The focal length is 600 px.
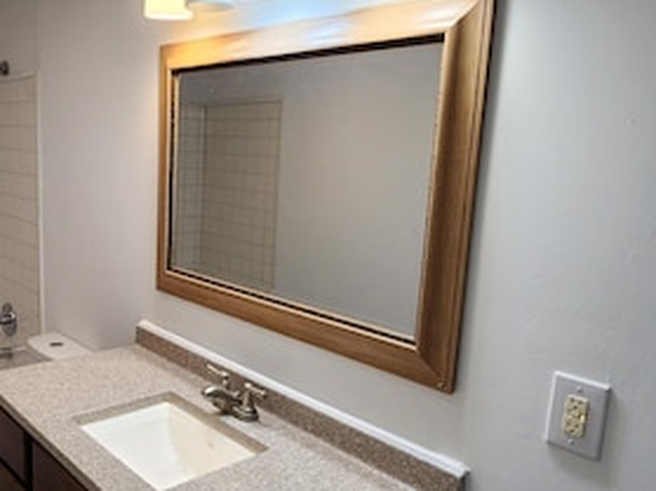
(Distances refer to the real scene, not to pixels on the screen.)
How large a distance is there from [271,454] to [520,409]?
54 centimetres

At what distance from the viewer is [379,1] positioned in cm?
132

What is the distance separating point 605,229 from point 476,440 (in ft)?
1.52

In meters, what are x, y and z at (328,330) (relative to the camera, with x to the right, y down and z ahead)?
(-0.01, 0.20, 1.43)

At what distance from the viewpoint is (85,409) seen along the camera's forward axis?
1485 mm

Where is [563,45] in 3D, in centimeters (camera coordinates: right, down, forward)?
(38, -33, 110)

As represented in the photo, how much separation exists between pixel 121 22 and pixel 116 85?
21 centimetres

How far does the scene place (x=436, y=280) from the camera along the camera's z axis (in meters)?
1.26

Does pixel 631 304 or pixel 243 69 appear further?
pixel 243 69

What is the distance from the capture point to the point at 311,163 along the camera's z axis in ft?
4.95

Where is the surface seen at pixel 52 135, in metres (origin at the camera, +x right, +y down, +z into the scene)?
(-1.14, -0.46, 2.33)

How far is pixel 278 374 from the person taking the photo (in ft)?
5.18

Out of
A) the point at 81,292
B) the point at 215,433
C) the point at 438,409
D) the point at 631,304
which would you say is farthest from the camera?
the point at 81,292

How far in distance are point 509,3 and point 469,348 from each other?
25.1 inches

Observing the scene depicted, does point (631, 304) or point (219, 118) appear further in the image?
point (219, 118)

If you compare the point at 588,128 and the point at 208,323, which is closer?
the point at 588,128

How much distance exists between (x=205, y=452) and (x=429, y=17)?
114 centimetres

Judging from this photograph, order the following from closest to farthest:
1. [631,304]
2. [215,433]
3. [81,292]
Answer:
1. [631,304]
2. [215,433]
3. [81,292]

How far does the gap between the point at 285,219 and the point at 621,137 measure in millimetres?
780

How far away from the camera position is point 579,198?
3.62 feet

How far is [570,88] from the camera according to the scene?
3.61 feet

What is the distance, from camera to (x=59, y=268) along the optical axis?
7.83 feet

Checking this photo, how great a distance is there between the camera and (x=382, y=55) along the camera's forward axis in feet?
4.38
